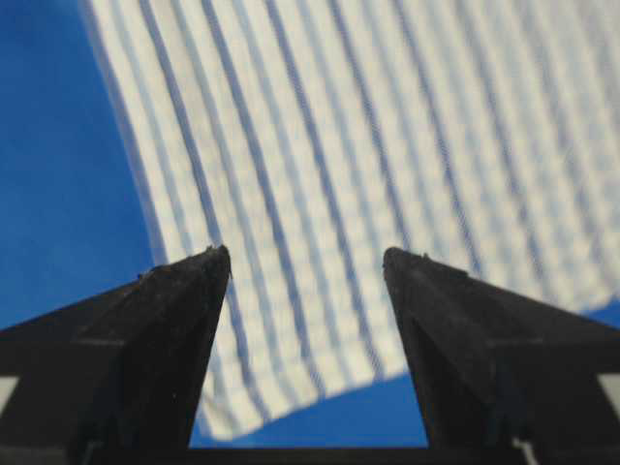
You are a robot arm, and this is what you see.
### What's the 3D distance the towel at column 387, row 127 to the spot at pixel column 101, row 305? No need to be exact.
~20cm

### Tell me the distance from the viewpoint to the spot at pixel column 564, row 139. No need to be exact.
~28cm

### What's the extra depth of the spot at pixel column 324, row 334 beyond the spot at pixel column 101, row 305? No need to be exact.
~17cm

